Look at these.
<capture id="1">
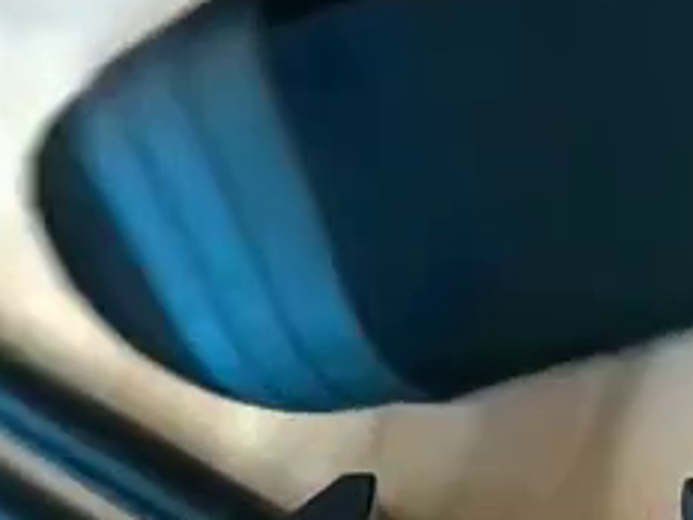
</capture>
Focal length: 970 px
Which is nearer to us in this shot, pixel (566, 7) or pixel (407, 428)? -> pixel (566, 7)
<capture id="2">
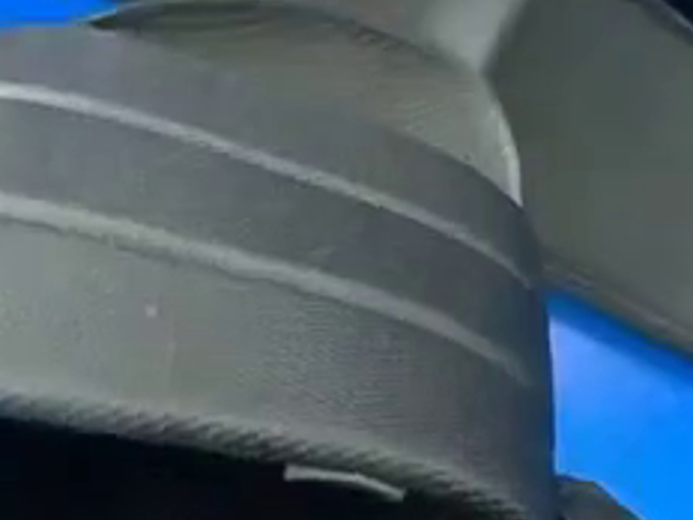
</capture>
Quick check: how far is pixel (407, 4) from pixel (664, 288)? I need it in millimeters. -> 104
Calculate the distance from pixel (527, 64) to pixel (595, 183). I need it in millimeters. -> 37
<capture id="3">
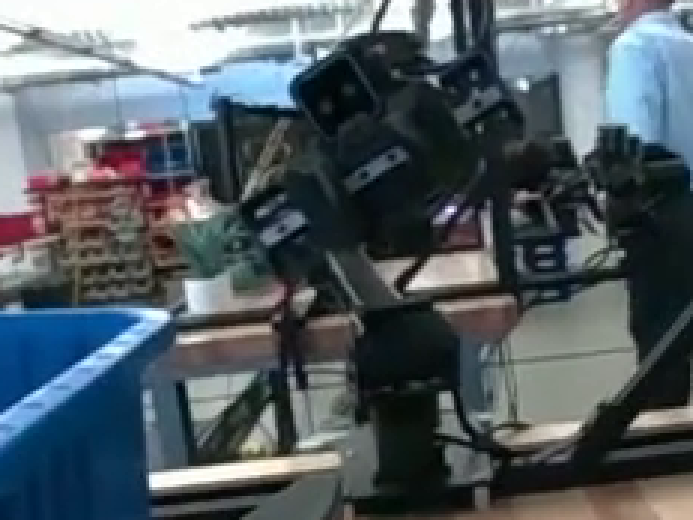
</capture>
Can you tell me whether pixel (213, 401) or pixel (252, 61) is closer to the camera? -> pixel (213, 401)
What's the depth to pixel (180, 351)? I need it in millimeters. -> 1817
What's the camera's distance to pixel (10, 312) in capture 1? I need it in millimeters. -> 330
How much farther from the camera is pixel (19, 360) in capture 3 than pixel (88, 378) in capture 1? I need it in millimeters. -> 290
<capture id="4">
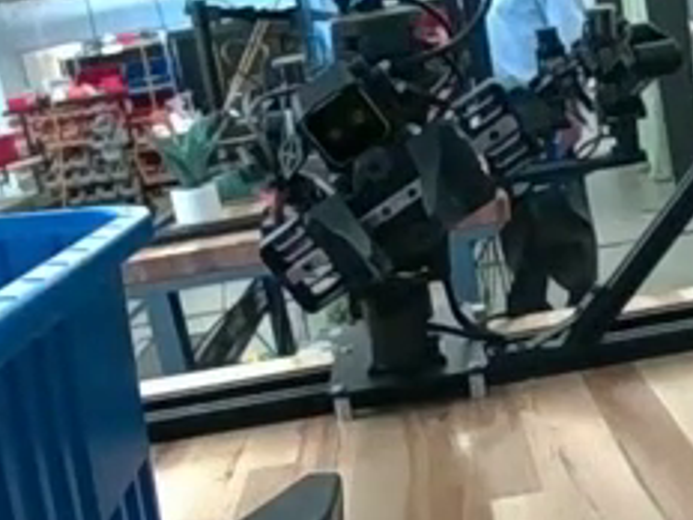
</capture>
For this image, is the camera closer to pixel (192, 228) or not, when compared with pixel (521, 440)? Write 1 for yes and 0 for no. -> 0
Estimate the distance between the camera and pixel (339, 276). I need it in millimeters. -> 654
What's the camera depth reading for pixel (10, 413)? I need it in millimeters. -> 378
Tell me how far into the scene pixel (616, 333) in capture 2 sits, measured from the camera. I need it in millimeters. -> 289
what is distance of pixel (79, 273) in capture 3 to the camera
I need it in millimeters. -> 5510
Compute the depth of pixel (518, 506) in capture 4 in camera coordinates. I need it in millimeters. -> 549
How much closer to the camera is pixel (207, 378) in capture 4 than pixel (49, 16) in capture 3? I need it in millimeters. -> 4883
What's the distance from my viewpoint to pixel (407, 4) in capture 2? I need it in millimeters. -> 245
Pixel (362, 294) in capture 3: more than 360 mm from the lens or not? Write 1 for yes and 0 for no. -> 1
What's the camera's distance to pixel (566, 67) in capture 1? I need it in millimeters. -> 178
